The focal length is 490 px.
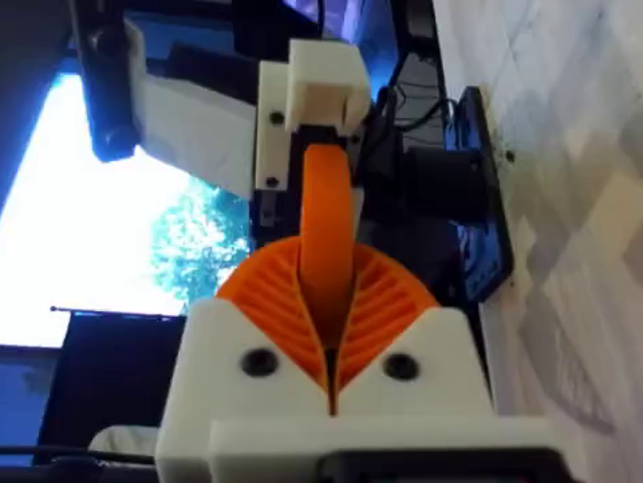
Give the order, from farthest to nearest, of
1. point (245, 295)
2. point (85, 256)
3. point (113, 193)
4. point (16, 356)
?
point (113, 193)
point (85, 256)
point (16, 356)
point (245, 295)

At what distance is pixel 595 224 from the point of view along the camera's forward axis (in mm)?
281

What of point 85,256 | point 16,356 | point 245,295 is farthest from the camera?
point 85,256

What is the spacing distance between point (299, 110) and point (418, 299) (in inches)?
5.09

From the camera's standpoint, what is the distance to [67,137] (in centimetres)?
281.9

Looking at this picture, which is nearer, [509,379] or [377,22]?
[509,379]

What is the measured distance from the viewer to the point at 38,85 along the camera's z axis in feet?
9.450

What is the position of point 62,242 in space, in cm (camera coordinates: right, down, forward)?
(-134.9, 0.3, 255.2)

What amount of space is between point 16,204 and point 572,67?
2.871 m

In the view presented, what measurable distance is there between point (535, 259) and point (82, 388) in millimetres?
1924

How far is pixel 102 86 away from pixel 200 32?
10.375ft

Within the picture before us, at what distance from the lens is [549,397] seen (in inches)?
12.34

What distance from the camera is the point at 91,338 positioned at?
198.1 centimetres

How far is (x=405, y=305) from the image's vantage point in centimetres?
13.6

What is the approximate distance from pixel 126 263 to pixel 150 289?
0.192 m

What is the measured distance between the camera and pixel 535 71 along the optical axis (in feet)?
1.199

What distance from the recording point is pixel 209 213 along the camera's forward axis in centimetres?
280.9

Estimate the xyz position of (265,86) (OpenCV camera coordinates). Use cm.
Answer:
(-3.0, -8.4, 26.6)

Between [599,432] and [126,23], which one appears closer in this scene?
[599,432]

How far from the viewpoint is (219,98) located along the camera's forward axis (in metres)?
0.305

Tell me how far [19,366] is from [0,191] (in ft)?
3.151

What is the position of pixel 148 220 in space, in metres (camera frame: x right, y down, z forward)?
(-0.961, -0.116, 2.715)

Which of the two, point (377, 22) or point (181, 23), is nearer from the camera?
point (377, 22)
